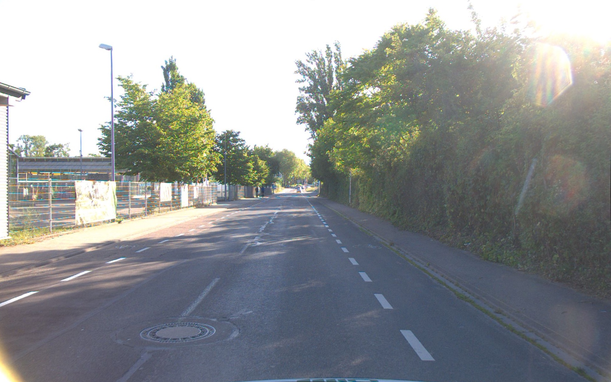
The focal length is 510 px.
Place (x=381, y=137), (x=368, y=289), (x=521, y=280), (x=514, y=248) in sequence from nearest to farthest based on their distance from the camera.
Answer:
(x=368, y=289) → (x=521, y=280) → (x=514, y=248) → (x=381, y=137)

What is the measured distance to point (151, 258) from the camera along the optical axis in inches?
430

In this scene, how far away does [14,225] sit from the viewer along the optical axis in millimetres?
13519

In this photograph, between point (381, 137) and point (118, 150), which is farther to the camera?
point (118, 150)

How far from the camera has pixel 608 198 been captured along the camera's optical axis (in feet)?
24.6

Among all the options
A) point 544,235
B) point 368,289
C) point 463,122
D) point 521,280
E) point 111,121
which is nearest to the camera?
point 368,289

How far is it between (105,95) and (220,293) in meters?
23.1

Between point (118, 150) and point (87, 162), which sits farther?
point (87, 162)

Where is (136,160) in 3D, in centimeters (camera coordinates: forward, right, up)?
(2915, -986, 145)

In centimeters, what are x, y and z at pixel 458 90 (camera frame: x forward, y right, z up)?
(1532, 442, 275)

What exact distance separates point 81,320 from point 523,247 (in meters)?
7.94

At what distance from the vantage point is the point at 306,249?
12410 mm

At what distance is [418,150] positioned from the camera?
17.7 meters

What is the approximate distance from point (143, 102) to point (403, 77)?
16.9 meters

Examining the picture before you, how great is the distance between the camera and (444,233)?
14661 mm

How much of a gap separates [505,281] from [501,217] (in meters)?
4.53

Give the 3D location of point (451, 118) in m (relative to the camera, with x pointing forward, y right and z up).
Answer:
(15.35, 4.20, 1.96)

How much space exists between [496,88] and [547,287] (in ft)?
29.9

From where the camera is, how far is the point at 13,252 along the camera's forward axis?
12.0m

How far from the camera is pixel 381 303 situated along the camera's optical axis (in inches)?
267

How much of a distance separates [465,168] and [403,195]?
728cm

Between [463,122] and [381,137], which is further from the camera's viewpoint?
[381,137]

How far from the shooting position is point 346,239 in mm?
14742
